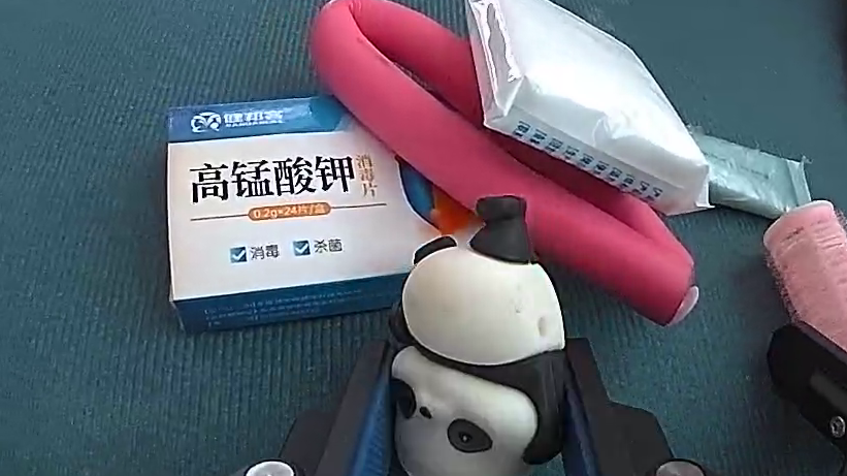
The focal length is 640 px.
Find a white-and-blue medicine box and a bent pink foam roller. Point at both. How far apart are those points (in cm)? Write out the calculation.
White-and-blue medicine box: at (281, 211), depth ≈ 13.4 cm
Bent pink foam roller: at (518, 169), depth ≈ 13.8 cm
Difference in the image plane ≈ 5.2 cm
Depth difference = 13.8 - 13.4 = 0.4 cm
Straight-line distance = √(difference in the image plane² + depth difference²) = √(5.2² + 0.4²) = 5.2 cm
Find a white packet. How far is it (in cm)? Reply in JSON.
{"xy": [569, 97], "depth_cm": 12.3}
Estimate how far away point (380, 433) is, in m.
0.10
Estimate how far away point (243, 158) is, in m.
0.14
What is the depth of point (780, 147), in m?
0.21
